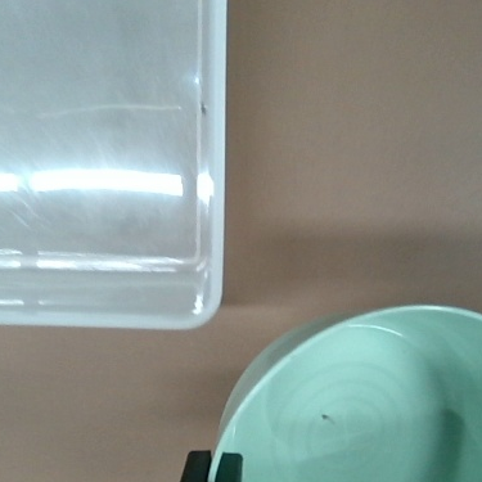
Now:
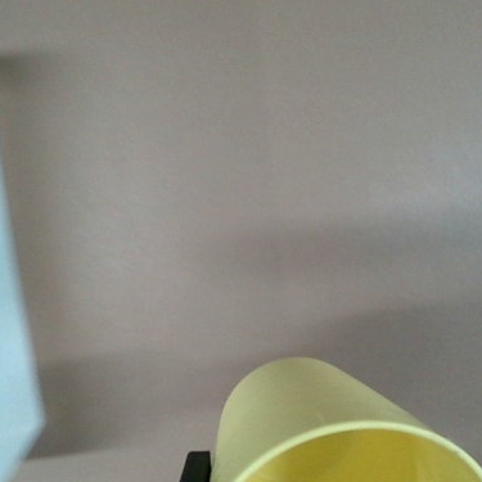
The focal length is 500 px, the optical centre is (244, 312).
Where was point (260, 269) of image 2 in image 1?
out of view
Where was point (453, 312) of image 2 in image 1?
out of view
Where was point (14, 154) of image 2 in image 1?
out of view
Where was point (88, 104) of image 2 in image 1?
out of view
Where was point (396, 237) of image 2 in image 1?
out of view
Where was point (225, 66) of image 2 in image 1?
out of view
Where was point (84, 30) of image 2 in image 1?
out of view
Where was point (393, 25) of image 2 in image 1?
out of view
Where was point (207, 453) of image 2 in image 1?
on the gripper
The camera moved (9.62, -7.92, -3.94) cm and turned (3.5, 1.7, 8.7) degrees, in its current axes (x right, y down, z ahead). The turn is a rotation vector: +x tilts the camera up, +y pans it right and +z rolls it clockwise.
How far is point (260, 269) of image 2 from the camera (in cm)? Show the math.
Same point in image 1: out of view, so can't triangulate
Estimated depth ≈ 31.8 cm
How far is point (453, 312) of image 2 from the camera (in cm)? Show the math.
Same point in image 1: out of view, so can't triangulate
Estimated depth ≈ 32.9 cm
